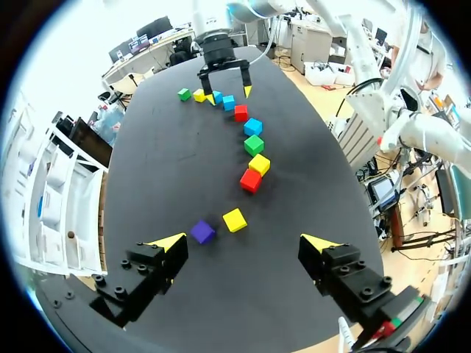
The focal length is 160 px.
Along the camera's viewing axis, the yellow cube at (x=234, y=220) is 0.26 m out.
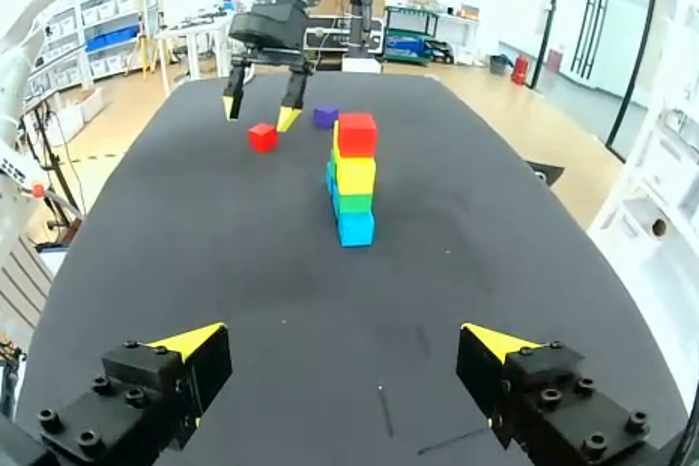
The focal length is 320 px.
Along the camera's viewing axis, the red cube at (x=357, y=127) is 0.26 m out.
